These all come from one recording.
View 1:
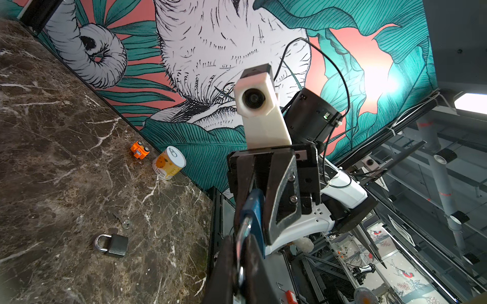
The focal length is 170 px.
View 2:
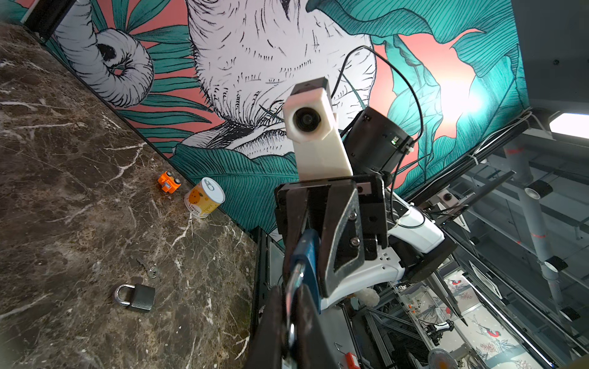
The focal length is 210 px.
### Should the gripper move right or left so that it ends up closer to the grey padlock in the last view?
left

